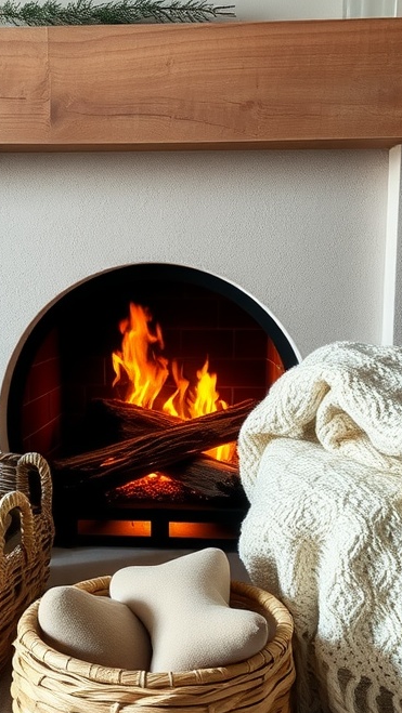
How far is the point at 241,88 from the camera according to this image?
181 cm

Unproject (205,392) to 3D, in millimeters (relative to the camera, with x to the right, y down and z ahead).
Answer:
(11, 90, 2248)

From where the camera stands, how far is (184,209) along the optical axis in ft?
6.51

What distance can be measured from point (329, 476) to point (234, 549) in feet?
3.01

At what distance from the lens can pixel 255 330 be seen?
2242 mm

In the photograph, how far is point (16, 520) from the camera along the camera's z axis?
182 cm

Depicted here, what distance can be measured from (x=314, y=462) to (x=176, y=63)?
0.90 metres

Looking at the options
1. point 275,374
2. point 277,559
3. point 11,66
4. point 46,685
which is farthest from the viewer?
point 275,374

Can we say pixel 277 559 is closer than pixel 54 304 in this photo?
Yes

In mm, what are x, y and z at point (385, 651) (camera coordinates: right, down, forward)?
(238, 381, 1150)

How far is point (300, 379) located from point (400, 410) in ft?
0.61

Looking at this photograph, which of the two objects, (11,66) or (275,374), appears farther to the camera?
(275,374)

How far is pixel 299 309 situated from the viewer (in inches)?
78.6

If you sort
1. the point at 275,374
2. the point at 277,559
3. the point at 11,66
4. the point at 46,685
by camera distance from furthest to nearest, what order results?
the point at 275,374, the point at 11,66, the point at 277,559, the point at 46,685

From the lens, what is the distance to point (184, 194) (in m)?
1.98

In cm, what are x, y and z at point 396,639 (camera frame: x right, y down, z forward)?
(25, 36, 114)

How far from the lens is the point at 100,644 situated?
113 centimetres

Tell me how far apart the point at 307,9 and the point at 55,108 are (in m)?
0.57

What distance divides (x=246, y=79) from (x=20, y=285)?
66cm

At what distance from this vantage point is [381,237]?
1.97 m

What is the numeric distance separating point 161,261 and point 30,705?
112 cm

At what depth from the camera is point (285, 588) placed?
1266 millimetres

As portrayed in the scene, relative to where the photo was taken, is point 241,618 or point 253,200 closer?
point 241,618
